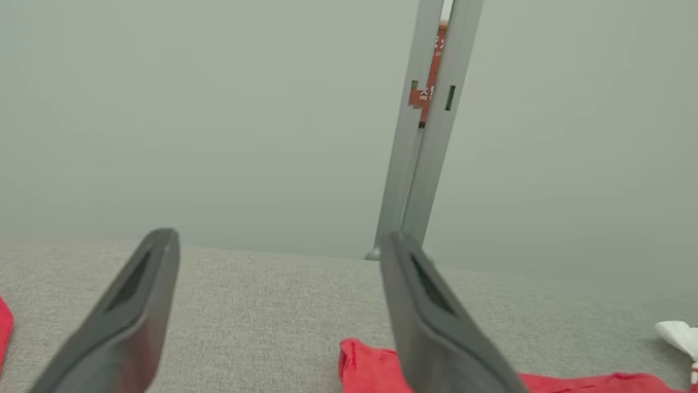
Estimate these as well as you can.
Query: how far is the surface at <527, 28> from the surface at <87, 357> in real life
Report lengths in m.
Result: About 0.745 m.
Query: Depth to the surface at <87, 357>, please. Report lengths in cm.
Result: About 6.7 cm.
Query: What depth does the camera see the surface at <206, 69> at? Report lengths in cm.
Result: About 68.2 cm.
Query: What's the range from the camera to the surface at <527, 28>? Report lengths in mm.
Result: About 718 mm.
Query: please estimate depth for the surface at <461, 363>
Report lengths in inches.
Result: About 3.0 in.
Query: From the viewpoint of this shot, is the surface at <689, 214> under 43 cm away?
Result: No.
